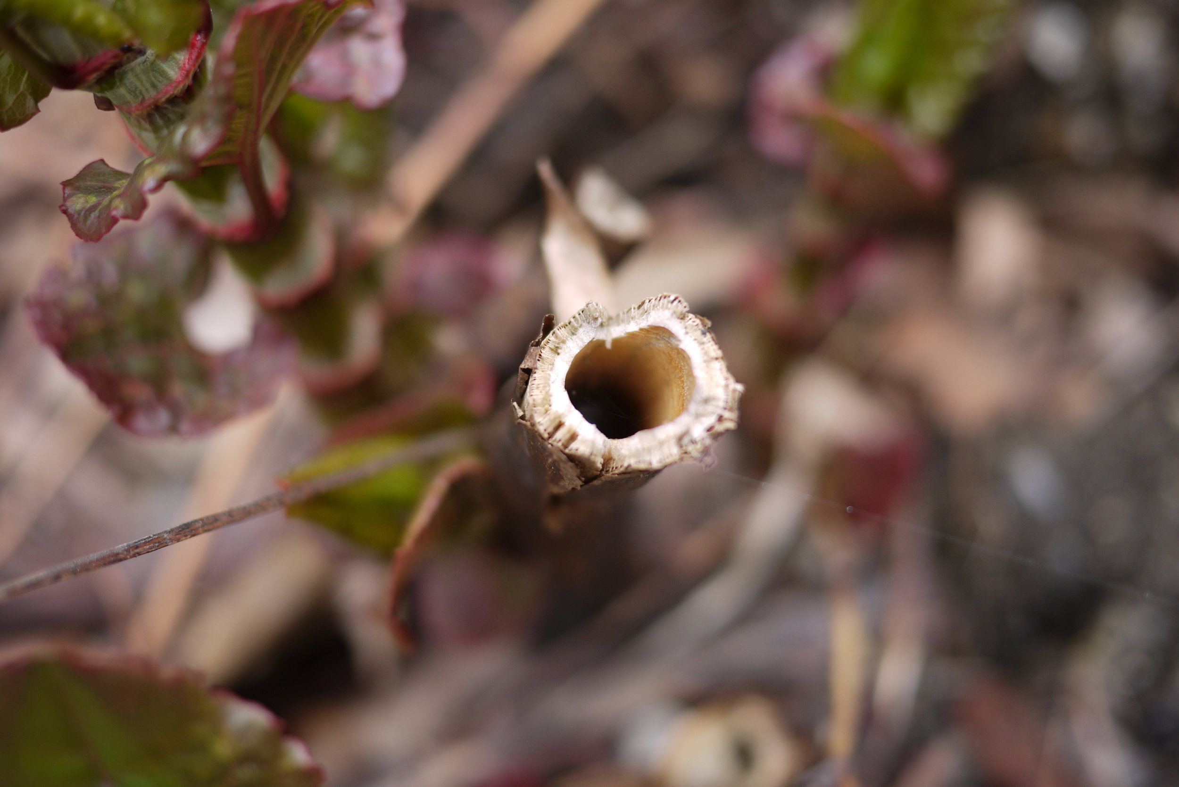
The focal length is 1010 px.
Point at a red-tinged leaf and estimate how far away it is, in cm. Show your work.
Pixel: (149, 332)
Opposite edges: (52, 269), (255, 408)
Span in pixels = √((255 - 52)² + (408 - 269)²) = 246 px
Real span ≈ 1.3 cm
Distance from the camera = focal length × real span / span in pixels = 1010 × 1.3 / 246 = 5.3 cm
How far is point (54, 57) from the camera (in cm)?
3.6
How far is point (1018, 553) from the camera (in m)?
0.075
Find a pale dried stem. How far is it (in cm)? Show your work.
Pixel: (194, 554)
Opposite edges: (142, 653), (269, 408)
Span in pixels = √((269 - 142)² + (653 - 408)²) = 276 px
Real span ≈ 2.0 cm
Distance from the camera = focal length × real span / span in pixels = 1010 × 2.0 / 276 = 7.3 cm
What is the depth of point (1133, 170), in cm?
8.4
